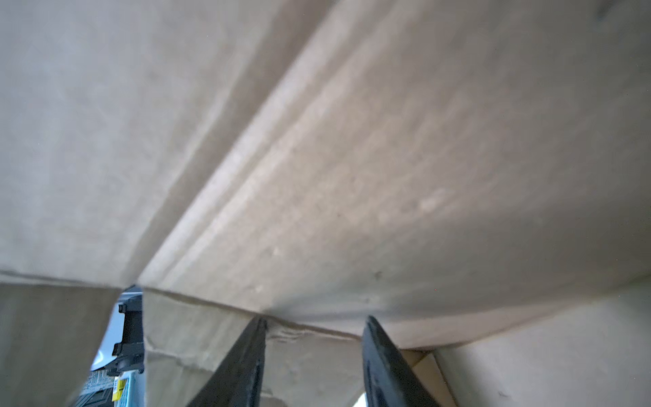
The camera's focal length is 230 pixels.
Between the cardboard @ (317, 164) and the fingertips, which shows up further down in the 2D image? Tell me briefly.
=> In the 2D image, the fingertips appear further down.
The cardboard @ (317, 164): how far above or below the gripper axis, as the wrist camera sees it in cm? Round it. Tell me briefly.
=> 7cm up in the tool frame.
